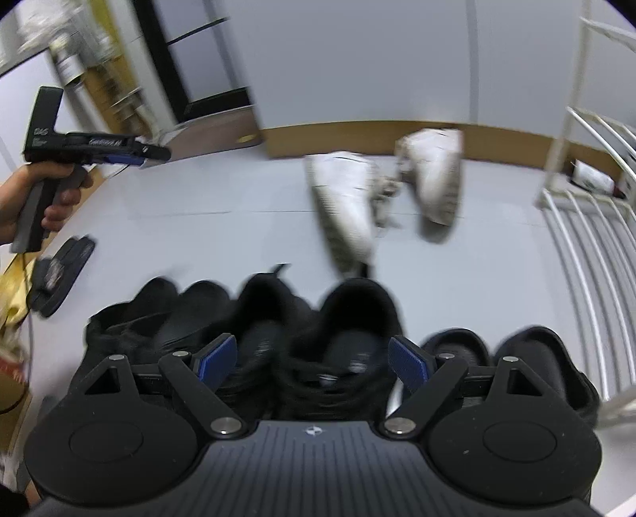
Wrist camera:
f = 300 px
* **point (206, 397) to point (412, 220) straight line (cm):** 47.4
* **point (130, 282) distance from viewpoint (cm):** 52.9
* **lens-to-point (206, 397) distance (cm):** 6.7
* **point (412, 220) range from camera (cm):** 48.4
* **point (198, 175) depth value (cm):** 77.7
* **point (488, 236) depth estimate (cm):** 42.7
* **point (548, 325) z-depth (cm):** 30.5
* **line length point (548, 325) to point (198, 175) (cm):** 88.2
